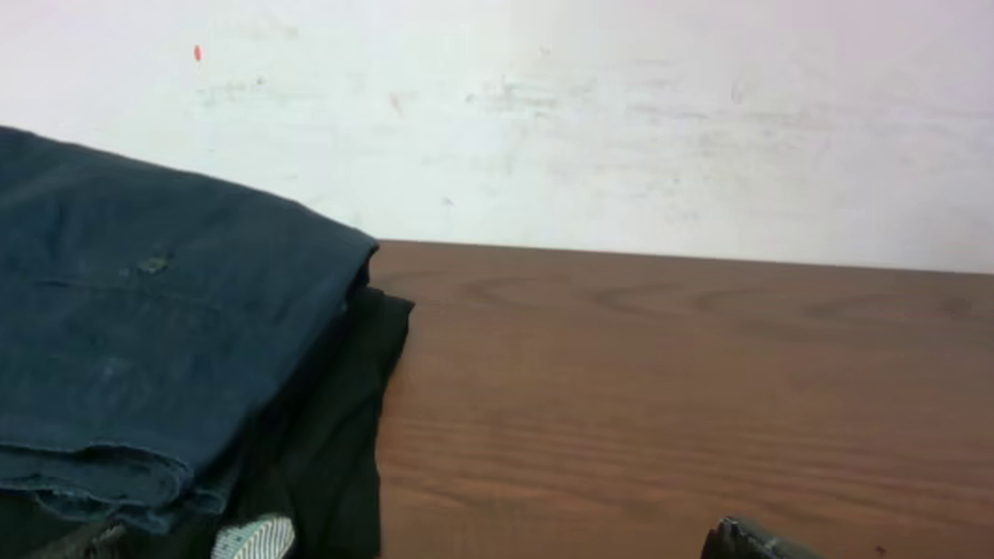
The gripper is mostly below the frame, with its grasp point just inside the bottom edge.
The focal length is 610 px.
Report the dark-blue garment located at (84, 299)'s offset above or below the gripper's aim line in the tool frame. Down by 33 mm.
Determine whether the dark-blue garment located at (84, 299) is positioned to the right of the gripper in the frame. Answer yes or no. No.
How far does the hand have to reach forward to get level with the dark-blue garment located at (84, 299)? 181 mm.
